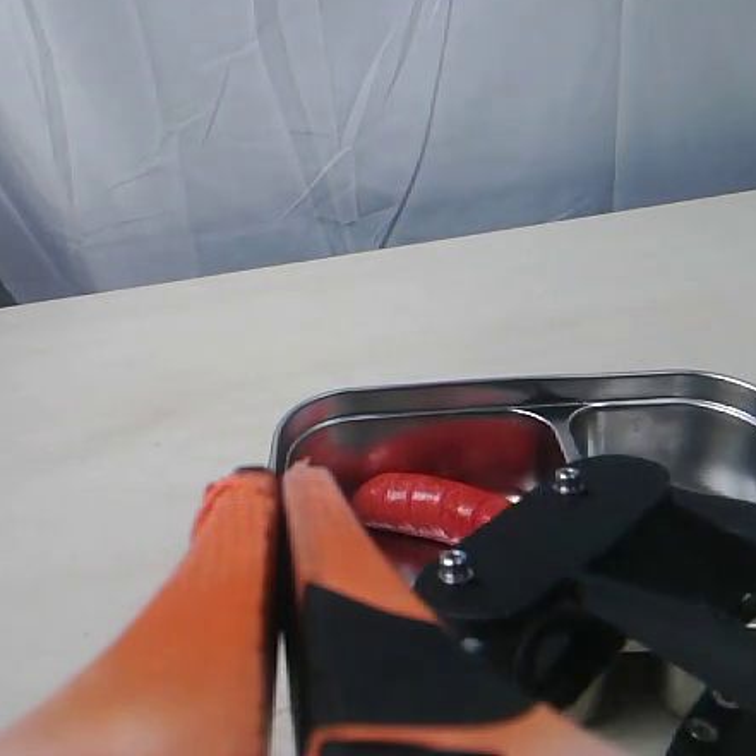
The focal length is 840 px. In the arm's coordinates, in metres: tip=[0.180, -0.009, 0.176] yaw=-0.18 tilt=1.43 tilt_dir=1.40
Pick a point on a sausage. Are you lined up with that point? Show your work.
Sausage: at (419, 506)
Going straight down, the gripper lands: below the picture
Gap right in the picture ≈ 0.054 m
Gap up in the picture ≈ 0.211 m
Picture right, in the arm's axes = (cos(yaw), sin(yaw)) = (cos(-0.18), sin(-0.18)) = (0.984, -0.179)
Picture up, in the arm's axes = (-sin(yaw), cos(yaw)) = (0.179, 0.984)
Move = gap right × picture right + gap up × picture up = 0.054 × (0.984, -0.179) + 0.211 × (0.179, 0.984) = (0.091, 0.198) m
Goal = tip + move = (0.180, -0.009) + (0.091, 0.198) = (0.271, 0.189) m
Distance to move = √(0.091² + 0.198²) = 0.218 m
Lined up (within 0.02 m)? 0.218 ≥ 0.02, so no
